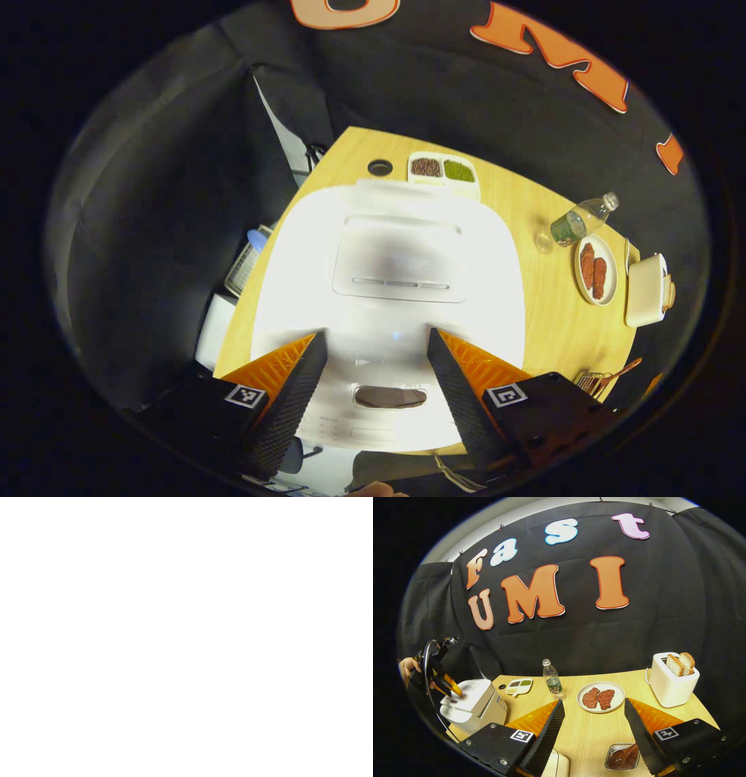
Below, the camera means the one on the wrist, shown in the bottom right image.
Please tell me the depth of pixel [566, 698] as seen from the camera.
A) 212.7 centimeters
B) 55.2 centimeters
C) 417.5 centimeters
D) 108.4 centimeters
B
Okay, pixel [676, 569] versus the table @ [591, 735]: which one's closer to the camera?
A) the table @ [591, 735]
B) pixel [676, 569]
A
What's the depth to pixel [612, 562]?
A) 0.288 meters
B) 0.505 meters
B
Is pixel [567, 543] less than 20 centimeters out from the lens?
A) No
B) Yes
A
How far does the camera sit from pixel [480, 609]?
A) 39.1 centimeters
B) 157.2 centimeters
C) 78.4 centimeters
C
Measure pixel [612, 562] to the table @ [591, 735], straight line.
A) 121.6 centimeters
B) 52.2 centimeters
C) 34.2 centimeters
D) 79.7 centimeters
D
